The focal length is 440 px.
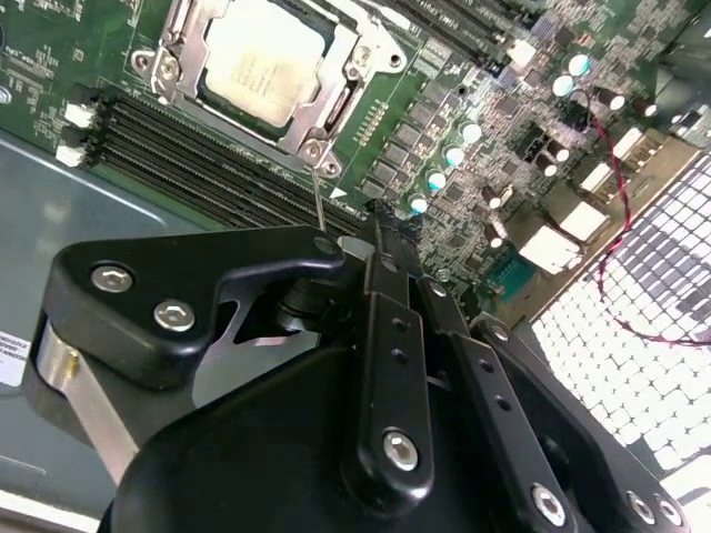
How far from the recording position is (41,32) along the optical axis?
0.606ft

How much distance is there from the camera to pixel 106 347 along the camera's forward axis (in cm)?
6.9

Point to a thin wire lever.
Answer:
(319, 200)

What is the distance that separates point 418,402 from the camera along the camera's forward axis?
73 millimetres

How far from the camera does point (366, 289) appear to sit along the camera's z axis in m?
0.105

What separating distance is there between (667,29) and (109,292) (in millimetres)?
223

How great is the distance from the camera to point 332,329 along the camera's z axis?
4.39 inches

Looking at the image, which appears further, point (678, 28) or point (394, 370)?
point (678, 28)

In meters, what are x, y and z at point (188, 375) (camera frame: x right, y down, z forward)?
(-0.028, 0.019, 0.073)

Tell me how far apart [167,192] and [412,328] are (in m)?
0.171

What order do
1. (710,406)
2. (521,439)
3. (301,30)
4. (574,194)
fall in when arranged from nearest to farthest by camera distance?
(521,439), (710,406), (301,30), (574,194)

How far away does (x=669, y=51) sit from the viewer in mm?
182

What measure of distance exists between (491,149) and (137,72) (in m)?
0.163

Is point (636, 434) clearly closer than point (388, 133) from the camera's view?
Yes

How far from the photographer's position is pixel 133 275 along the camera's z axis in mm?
76

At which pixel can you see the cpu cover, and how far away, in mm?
[323,107], 192 mm

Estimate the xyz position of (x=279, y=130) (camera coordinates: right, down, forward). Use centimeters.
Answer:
(-3.3, -6.0, 19.8)

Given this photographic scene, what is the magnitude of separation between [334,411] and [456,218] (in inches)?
6.60

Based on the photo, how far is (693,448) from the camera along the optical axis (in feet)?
0.408
